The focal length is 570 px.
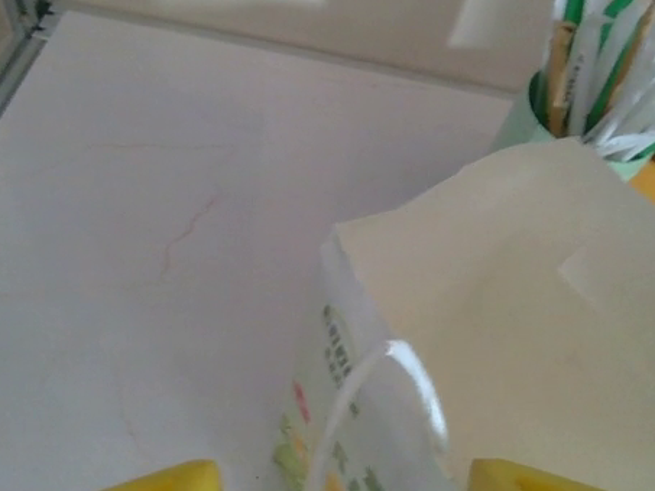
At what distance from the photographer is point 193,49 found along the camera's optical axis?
622 mm

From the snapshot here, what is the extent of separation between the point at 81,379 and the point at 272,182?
0.236 metres

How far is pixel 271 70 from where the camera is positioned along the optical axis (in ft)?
2.043

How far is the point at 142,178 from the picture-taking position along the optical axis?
507 millimetres

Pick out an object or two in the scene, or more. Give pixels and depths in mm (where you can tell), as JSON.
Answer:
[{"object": "utensil cup", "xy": [529, 123], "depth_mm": 397}, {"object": "bag", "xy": [566, 353]}]

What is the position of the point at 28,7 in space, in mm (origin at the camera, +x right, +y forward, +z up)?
(-328, 638, 260)

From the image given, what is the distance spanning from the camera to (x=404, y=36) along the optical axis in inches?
25.94

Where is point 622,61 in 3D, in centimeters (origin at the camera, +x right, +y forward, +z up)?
(20.7, 40.2, 12.9)

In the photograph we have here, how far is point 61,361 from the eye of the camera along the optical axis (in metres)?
0.400

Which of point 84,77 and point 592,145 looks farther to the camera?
point 84,77

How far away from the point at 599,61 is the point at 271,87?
322 mm

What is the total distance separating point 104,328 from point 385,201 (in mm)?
270

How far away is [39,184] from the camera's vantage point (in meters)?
0.486

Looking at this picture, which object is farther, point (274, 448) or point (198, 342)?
point (198, 342)

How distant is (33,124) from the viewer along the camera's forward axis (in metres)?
0.524

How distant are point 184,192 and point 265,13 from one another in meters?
0.265

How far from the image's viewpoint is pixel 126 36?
2.025 feet
